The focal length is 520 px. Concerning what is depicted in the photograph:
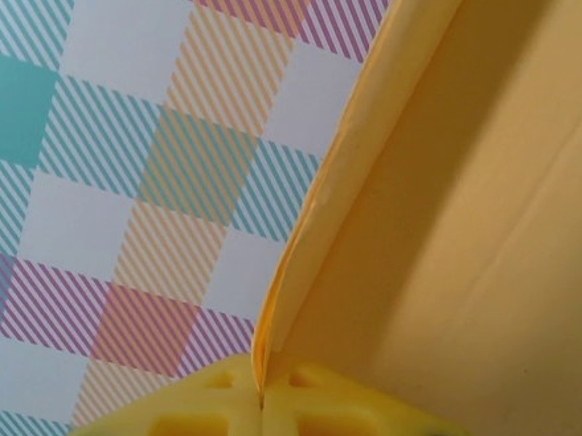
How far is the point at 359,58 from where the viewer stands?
430 millimetres

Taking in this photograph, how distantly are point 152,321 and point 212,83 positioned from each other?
0.24 metres

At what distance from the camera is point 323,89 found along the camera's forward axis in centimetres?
43.6

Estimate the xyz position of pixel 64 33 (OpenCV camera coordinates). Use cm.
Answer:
(-18.0, -14.6, 39.3)

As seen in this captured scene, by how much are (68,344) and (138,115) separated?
9.41 inches

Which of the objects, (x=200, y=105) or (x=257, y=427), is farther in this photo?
(x=200, y=105)

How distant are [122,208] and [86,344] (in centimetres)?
14.9

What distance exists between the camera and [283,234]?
1.582ft

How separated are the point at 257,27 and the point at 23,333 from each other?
0.36m

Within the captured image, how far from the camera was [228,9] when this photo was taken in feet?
1.32

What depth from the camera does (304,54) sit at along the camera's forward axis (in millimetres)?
424

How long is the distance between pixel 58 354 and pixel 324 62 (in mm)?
374

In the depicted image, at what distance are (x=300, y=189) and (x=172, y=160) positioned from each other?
0.382 ft

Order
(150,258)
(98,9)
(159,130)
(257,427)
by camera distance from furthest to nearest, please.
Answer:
(150,258) → (159,130) → (98,9) → (257,427)

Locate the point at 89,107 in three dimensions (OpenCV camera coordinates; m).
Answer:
(-0.168, -0.092, 0.417)

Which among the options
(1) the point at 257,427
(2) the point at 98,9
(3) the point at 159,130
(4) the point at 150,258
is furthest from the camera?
(4) the point at 150,258

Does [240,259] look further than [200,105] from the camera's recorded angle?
Yes

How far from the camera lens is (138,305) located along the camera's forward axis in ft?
1.61

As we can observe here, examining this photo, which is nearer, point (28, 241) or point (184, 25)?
point (184, 25)

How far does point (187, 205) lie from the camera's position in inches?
18.13

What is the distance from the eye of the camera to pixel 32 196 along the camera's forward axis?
1.440 feet

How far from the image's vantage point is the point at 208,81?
42.2 cm

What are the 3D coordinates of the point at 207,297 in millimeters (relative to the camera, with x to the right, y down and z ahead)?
(-81, 76, 498)
